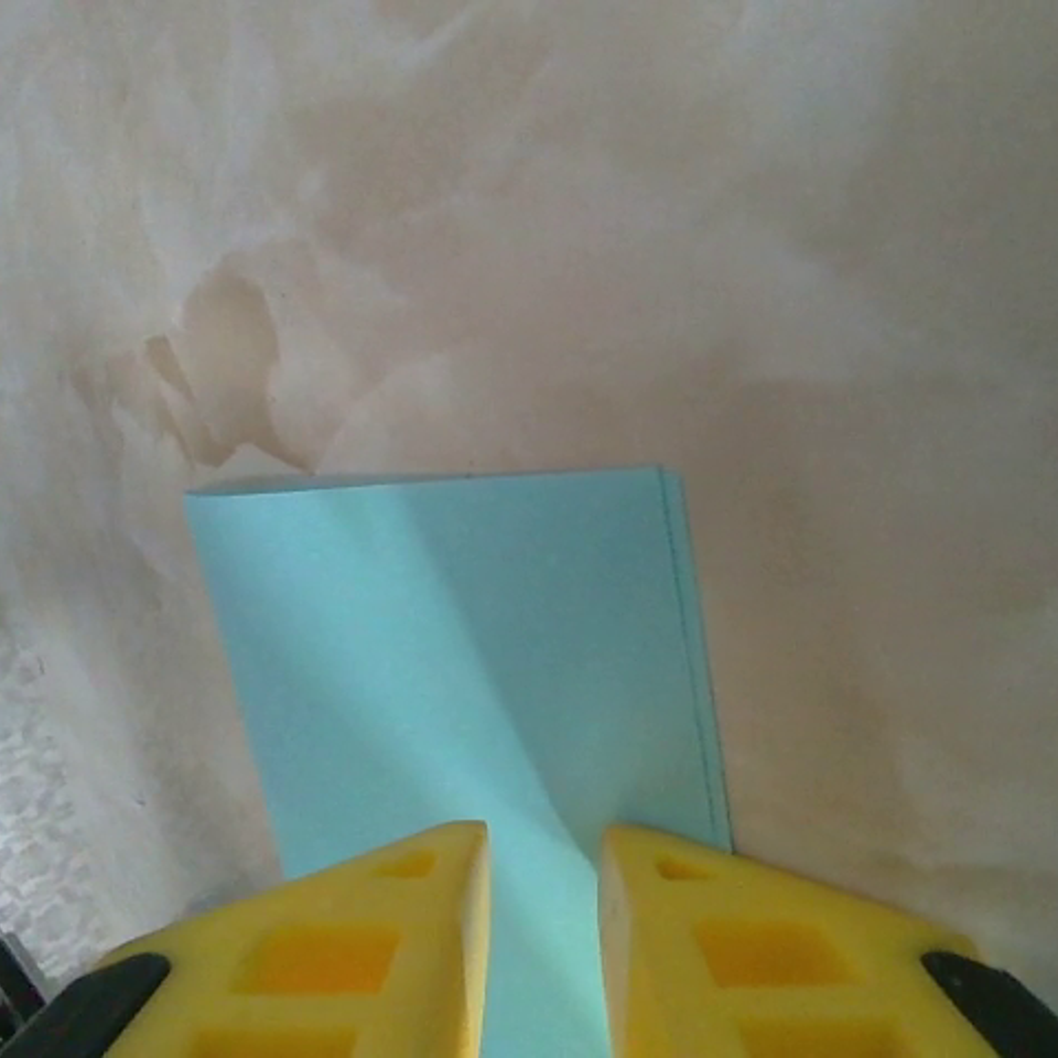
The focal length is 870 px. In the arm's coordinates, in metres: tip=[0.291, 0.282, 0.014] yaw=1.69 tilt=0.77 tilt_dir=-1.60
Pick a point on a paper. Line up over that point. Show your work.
Paper: pixel (461, 640)
Spot straight below the gripper: (579, 848)
Offset right in the image ≈ -0.017 m
Offset up in the image ≈ 0.020 m
Image right, in the arm's axes = (cos(yaw), sin(yaw)) = (cos(1.69), sin(1.69)) = (-0.119, 0.993)
Image up, in the arm's axes = (-sin(yaw), cos(yaw)) = (-0.993, -0.119)
Move = offset right * image right + offset up * image up = -0.017 * (-0.119, 0.993) + 0.020 * (-0.993, -0.119) = (-0.018, -0.019) m
Target = tip + move = (0.291, 0.282) + (-0.018, -0.019) = (0.273, 0.263) m
Length of the move = sqrt((-0.018)^2 + (-0.019)^2) = 0.026 m
Lined up to begin with (within 0.02 m)? 0.026 >= 0.02, so no
